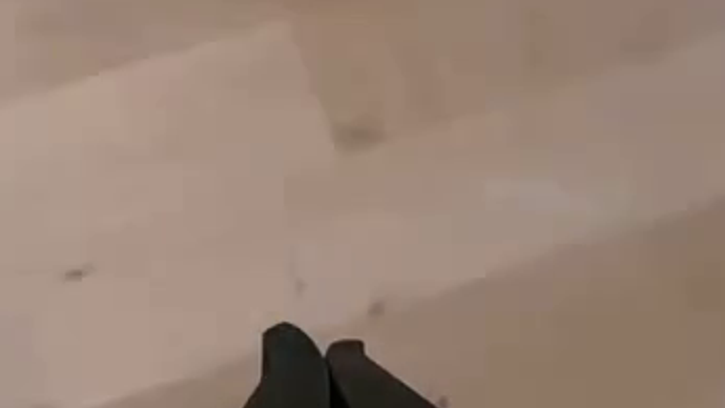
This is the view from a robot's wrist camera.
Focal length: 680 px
What's the depth to the spot at (131, 93)? In m, please. Number only. 0.195
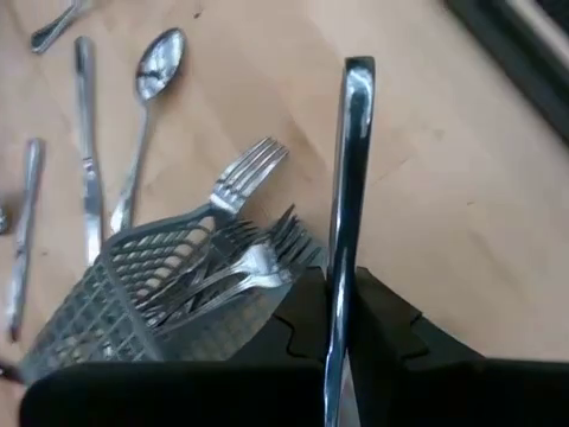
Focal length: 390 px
What's the depth to the spot at (107, 19)? In m, please. Number only. 0.349
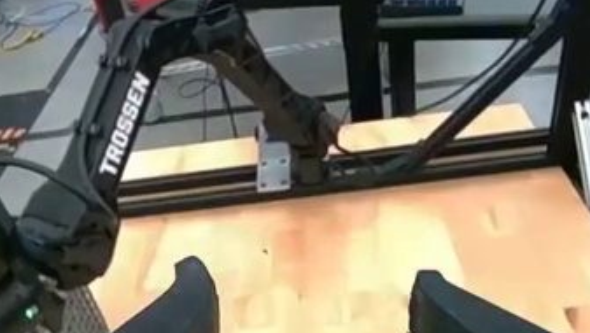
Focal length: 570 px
What's the depth to the spot at (67, 279)? In m, please. Number only. 0.429
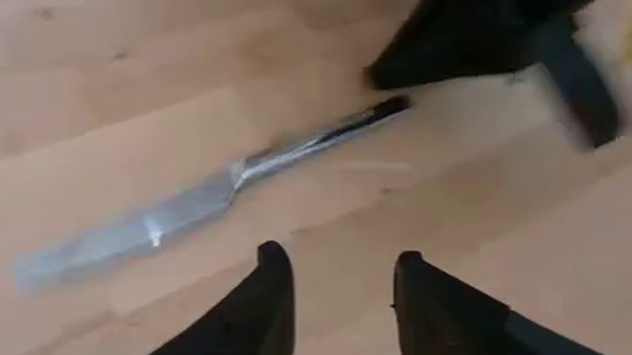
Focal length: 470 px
What's the depth to the spot at (125, 60)? In m, please. Number only. 0.254
